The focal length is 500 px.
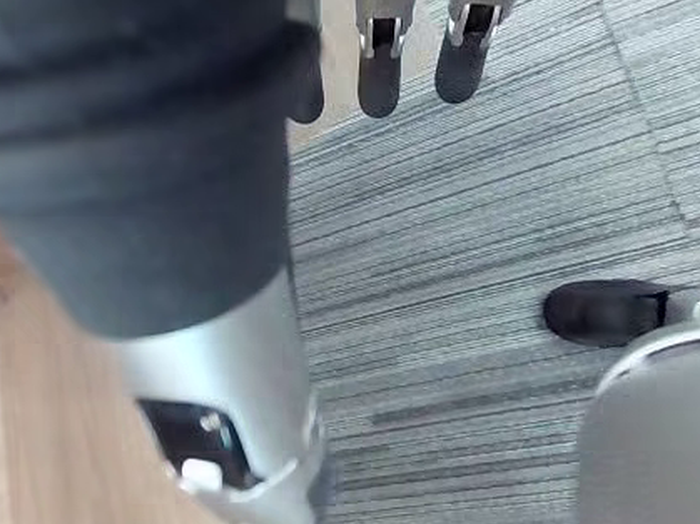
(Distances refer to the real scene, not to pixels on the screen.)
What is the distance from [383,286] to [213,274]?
1.926 ft

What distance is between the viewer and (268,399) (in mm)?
71

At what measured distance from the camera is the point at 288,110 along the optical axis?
0.204ft

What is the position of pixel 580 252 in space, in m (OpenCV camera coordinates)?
(0.249, -0.011, 0.571)

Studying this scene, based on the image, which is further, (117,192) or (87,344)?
(87,344)

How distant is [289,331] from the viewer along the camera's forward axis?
7.1cm

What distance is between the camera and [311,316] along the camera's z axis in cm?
67.8

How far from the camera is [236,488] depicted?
0.08m

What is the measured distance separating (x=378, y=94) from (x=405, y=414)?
1.678ft

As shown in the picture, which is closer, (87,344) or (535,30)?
(535,30)

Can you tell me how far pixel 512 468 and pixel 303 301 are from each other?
31.1 centimetres

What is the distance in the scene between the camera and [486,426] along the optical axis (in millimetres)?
594

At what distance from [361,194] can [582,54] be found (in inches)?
11.77

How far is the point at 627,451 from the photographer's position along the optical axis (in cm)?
14.2

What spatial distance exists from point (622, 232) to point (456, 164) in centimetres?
19.2

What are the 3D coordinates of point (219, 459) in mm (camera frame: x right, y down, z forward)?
(-18, 28, 73)

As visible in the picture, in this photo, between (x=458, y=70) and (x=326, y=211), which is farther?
(x=326, y=211)

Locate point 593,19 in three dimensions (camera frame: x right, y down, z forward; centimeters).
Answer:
(27.4, -27.5, 57.6)

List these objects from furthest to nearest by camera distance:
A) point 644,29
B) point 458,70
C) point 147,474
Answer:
point 147,474 > point 644,29 > point 458,70

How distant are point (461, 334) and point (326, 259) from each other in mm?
195

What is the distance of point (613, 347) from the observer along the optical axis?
0.55 metres

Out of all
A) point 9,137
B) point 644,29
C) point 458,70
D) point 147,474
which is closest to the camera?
point 9,137

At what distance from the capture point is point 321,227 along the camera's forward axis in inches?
26.74
